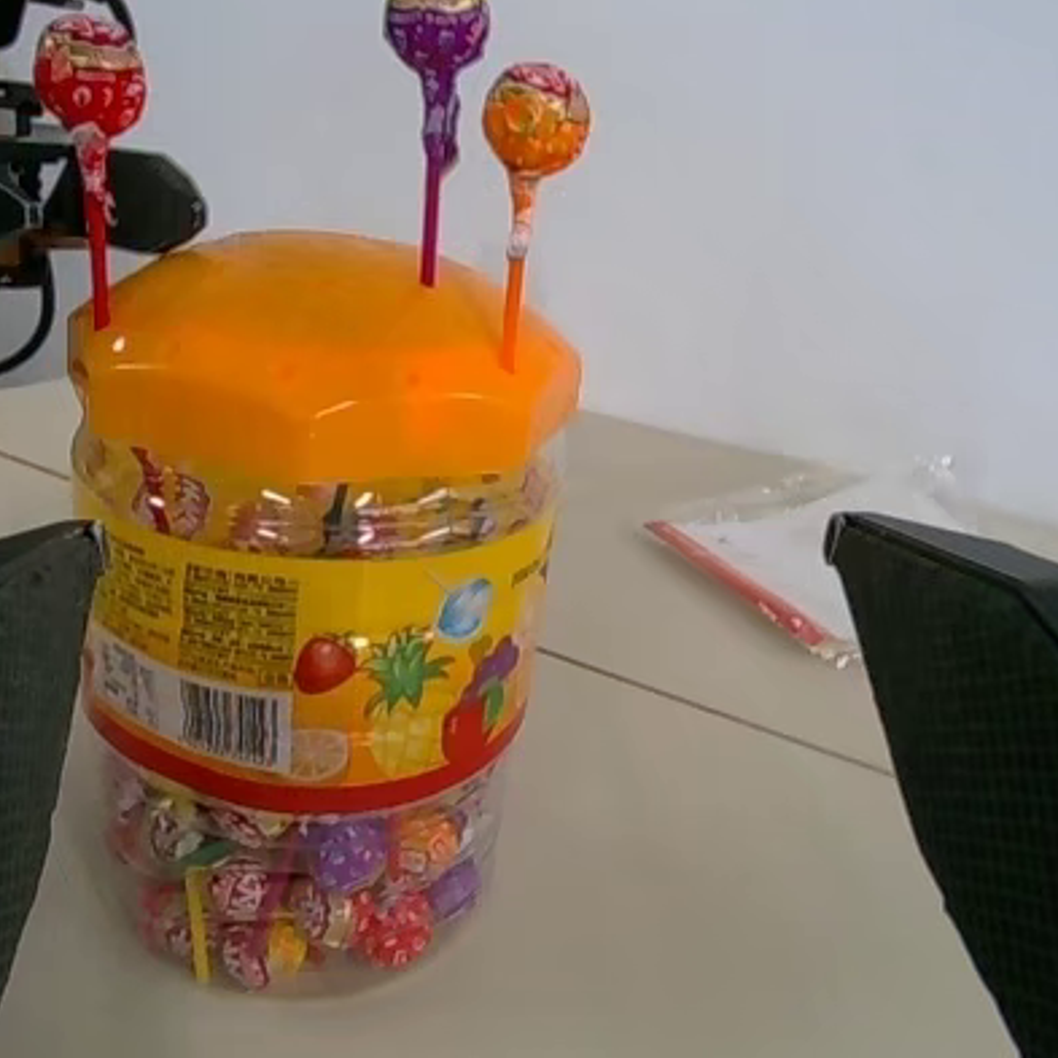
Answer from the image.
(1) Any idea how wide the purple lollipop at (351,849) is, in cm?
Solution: That'd be about 1.8 cm.
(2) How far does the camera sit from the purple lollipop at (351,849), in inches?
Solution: The purple lollipop at (351,849) sits about 10.2 in away.
